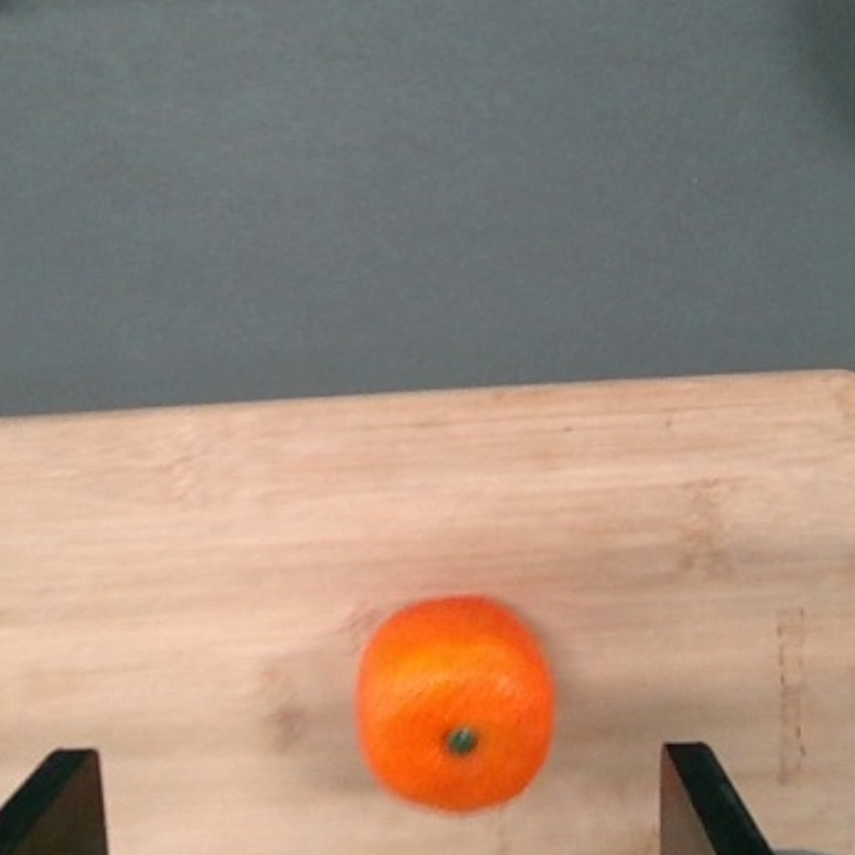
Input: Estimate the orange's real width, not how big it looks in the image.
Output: 2.4 in
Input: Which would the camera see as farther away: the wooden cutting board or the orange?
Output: The wooden cutting board
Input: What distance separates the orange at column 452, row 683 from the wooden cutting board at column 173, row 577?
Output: 4.5 in
